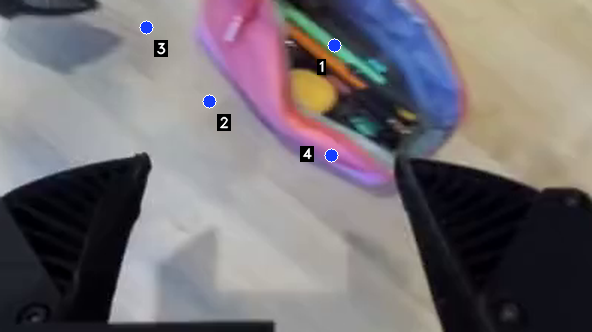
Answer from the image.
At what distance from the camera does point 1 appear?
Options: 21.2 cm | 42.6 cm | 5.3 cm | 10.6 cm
42.6 cm
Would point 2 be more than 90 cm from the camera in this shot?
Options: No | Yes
No
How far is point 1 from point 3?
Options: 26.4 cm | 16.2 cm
16.2 cm
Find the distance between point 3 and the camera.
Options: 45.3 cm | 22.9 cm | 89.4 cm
45.3 cm
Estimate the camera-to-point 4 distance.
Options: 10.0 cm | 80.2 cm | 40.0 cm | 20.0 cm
40.0 cm
